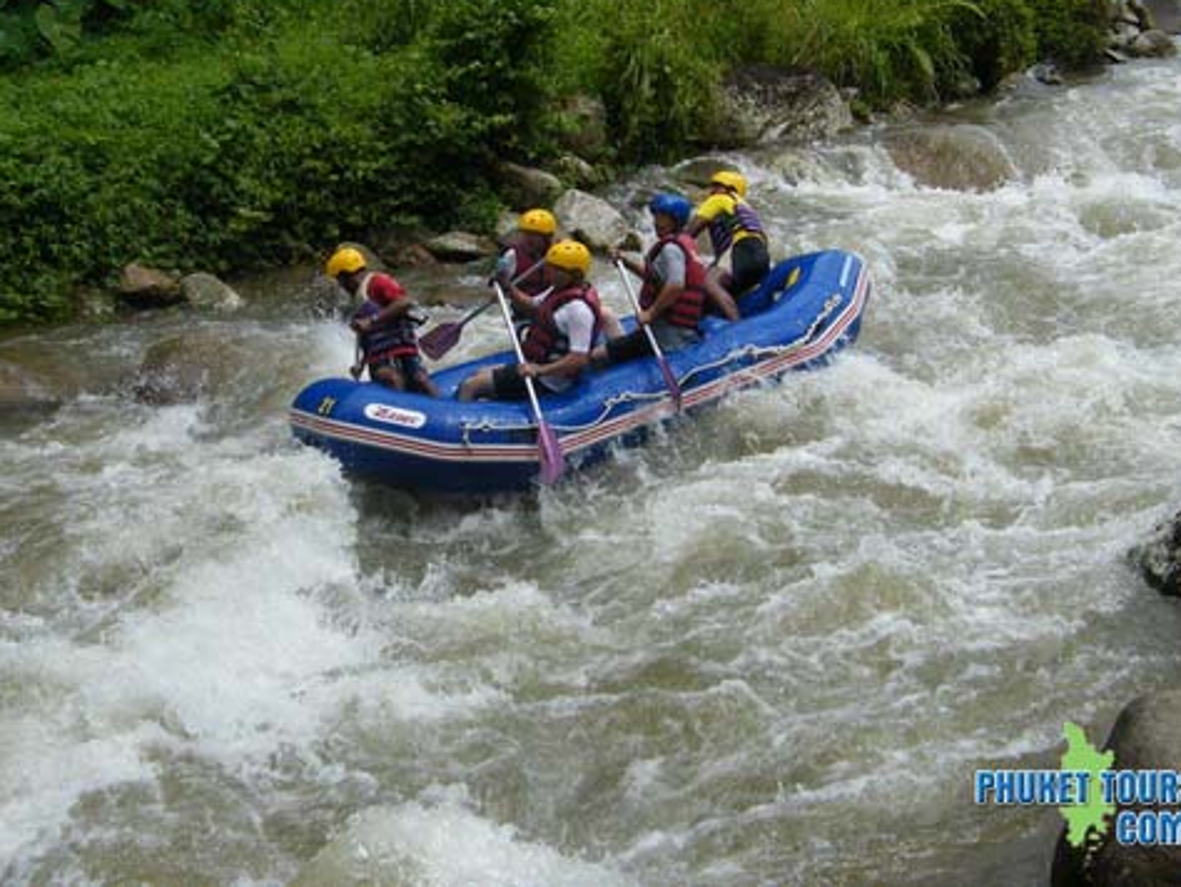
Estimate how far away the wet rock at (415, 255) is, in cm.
1012.5
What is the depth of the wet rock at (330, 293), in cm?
953.1
